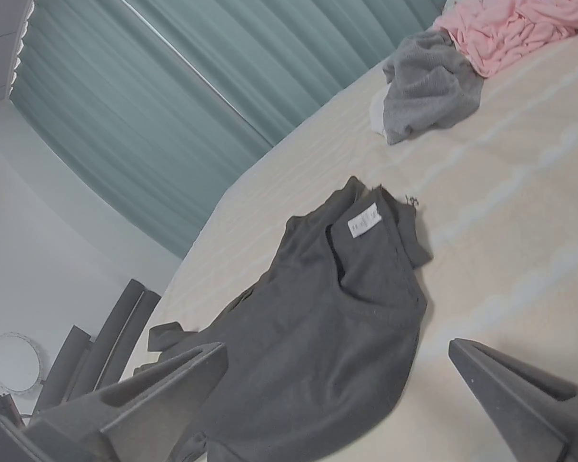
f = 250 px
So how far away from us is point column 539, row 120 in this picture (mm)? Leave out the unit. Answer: 141
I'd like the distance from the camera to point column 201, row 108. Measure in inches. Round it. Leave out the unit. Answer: 59
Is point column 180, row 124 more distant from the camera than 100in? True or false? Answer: false
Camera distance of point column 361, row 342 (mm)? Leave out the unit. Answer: 160
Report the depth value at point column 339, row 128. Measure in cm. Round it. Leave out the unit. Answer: 59
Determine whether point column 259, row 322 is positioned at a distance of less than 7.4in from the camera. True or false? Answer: false
